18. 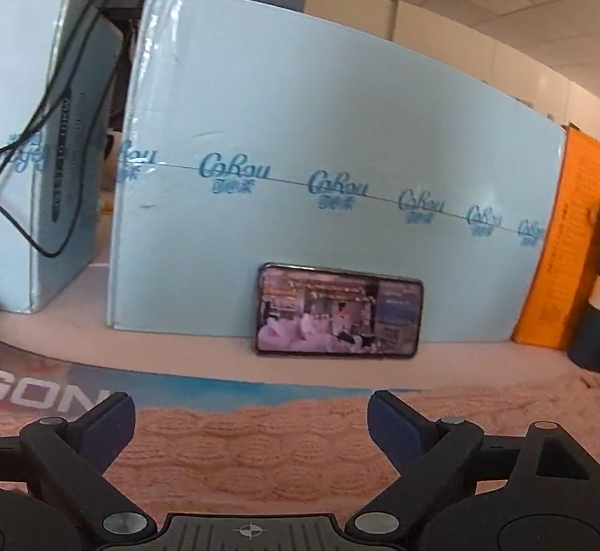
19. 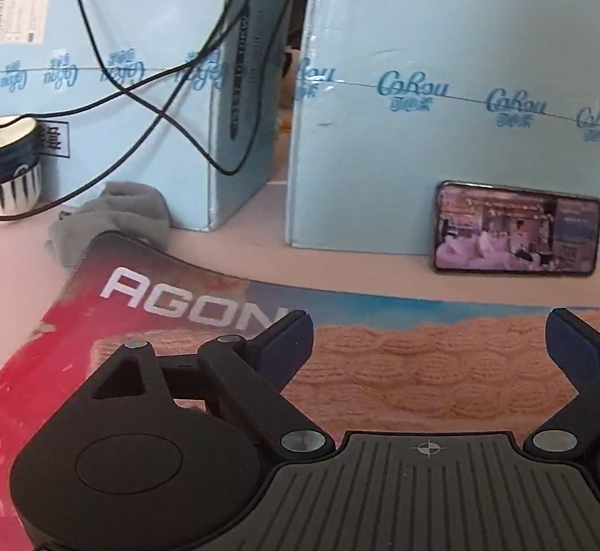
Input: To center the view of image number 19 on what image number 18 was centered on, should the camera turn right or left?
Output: right
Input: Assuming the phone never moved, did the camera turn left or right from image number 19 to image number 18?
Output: right
